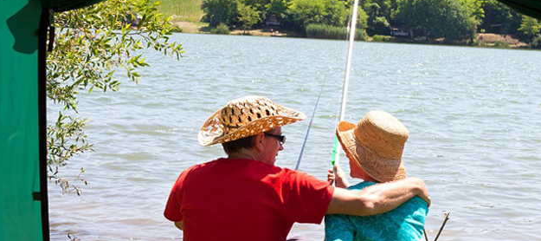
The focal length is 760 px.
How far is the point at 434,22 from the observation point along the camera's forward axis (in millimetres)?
54544

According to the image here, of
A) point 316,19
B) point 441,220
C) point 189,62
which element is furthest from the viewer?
point 189,62

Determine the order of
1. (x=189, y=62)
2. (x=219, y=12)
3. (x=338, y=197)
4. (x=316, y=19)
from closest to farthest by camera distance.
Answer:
(x=338, y=197) → (x=316, y=19) → (x=189, y=62) → (x=219, y=12)

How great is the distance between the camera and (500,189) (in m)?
10.2

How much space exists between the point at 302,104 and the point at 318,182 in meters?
16.1

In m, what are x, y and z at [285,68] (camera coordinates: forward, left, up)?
(32.81, -0.63, 2.21)

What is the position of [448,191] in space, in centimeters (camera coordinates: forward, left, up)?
(984, -231, -92)

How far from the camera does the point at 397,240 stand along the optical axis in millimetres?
2600

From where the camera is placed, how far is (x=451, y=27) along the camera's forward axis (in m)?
57.7

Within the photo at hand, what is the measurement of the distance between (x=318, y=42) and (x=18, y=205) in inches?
2295

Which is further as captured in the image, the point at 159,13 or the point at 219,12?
the point at 219,12

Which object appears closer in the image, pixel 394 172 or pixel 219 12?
pixel 394 172

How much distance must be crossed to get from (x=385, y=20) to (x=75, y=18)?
1842 inches

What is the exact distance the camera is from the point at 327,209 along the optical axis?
255cm

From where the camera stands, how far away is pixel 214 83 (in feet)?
79.6

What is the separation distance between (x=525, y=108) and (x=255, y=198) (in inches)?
841

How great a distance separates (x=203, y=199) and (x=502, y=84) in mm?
31052

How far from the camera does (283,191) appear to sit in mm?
2616

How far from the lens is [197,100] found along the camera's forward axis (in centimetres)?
1942

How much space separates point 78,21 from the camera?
5083mm

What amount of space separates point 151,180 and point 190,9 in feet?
153

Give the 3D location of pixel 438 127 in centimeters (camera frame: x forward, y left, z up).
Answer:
(1647, -365, -16)

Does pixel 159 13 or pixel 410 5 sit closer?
pixel 159 13
